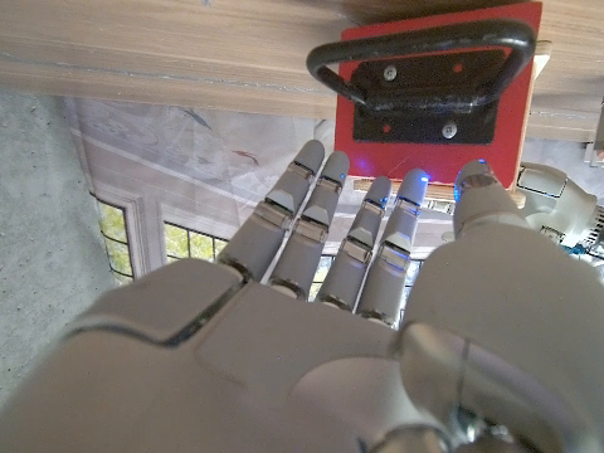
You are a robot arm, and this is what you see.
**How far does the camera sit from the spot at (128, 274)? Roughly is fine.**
About 727 millimetres

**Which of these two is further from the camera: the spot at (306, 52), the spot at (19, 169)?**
The spot at (19, 169)

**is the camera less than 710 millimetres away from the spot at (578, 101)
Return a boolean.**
True

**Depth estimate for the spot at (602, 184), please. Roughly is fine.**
About 659 millimetres

